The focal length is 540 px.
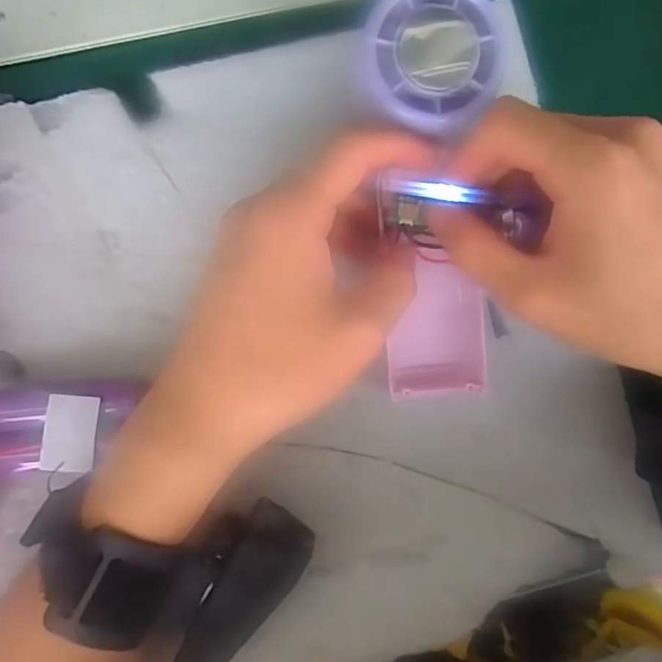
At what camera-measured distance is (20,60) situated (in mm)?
255

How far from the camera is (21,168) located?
24.2 centimetres

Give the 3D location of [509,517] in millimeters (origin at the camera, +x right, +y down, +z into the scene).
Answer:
(84, 87, 253)

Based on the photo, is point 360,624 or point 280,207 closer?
point 280,207

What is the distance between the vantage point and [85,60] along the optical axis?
0.25 m

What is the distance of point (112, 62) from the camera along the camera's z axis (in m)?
0.25

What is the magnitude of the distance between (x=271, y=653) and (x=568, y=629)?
0.20 m

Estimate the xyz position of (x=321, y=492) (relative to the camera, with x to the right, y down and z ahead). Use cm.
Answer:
(-0.4, 7.3, 24.7)

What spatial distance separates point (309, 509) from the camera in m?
0.25

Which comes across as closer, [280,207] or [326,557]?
[280,207]

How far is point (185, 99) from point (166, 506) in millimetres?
177

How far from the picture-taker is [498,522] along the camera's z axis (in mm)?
252

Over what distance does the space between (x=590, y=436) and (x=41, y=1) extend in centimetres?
33.3

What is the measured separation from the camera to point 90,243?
24.4 cm

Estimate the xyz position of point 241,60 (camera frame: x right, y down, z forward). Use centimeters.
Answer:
(-4.1, -12.6, 24.7)

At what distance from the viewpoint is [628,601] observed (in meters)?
0.34

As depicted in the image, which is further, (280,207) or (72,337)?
(72,337)

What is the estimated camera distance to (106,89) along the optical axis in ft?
0.81

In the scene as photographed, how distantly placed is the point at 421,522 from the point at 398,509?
12mm

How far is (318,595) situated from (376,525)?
0.04 metres

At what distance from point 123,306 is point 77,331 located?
0.072 ft
